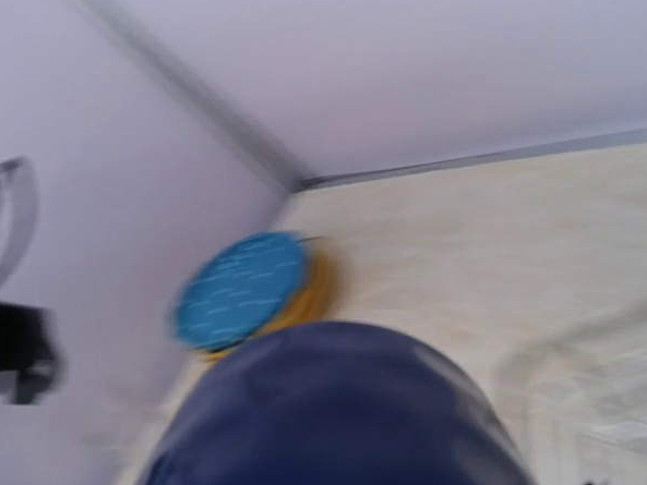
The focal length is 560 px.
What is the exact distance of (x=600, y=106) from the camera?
1.661ft

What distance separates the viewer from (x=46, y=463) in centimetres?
70.6

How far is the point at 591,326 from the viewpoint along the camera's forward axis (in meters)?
0.392

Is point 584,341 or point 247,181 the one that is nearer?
point 584,341

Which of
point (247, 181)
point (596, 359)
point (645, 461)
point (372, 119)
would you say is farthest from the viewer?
point (247, 181)

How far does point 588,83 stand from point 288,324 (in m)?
0.396

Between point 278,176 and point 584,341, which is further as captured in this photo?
point 278,176

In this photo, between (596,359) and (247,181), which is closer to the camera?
(596,359)

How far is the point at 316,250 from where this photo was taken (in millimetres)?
763

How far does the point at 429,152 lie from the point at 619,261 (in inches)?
13.60

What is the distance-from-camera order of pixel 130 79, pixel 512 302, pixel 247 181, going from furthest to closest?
pixel 247 181
pixel 130 79
pixel 512 302

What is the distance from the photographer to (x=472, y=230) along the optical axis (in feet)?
1.842

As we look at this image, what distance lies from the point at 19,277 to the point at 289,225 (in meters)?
0.408

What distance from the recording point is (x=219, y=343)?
0.612 m

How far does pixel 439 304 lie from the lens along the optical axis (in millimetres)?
526

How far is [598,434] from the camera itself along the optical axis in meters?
0.335

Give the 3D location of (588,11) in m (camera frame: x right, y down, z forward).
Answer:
(0.227, -0.199, 0.431)

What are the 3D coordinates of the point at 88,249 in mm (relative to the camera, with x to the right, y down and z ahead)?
(-337, 9, 764)

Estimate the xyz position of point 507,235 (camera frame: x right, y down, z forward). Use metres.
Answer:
(0.177, -0.006, 0.519)

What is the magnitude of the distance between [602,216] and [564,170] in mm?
84

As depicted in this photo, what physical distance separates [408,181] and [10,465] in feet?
2.190

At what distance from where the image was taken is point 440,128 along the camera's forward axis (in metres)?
0.664

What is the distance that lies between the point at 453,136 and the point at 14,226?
591 mm
